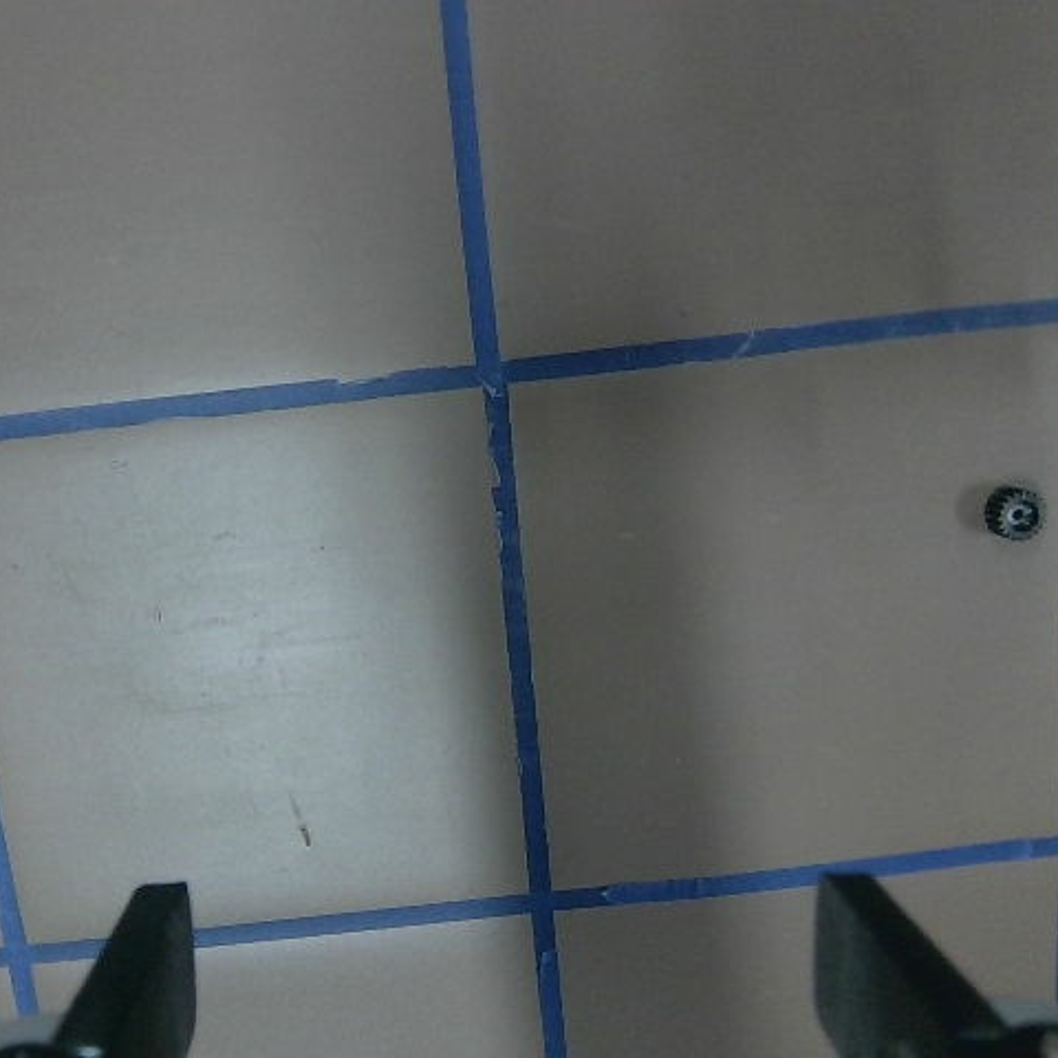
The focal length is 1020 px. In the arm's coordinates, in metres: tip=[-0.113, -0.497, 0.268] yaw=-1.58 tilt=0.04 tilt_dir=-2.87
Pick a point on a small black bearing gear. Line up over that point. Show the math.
Small black bearing gear: at (1012, 508)
Spot straight below the gripper: (444, 568)
Gap right in the image ≈ 0.237 m
Gap up in the image ≈ 0.021 m
Image right, in the arm's axes = (cos(yaw), sin(yaw)) = (cos(-1.58), sin(-1.58)) = (-0.009, -1.000)
Image up, in the arm's axes = (-sin(yaw), cos(yaw)) = (1.000, -0.009)
Move = gap right × image right + gap up × image up = 0.237 × (-0.009, -1.000) + 0.021 × (1.000, -0.009) = (0.019, -0.237) m
Goal = tip + move = (-0.113, -0.497) + (0.019, -0.237) = (-0.094, -0.734) m
Length of the move = √(0.019² + (-0.237)²) = 0.238 m
Already lined up (within 0.02 m)? 0.238 ≥ 0.02, so no
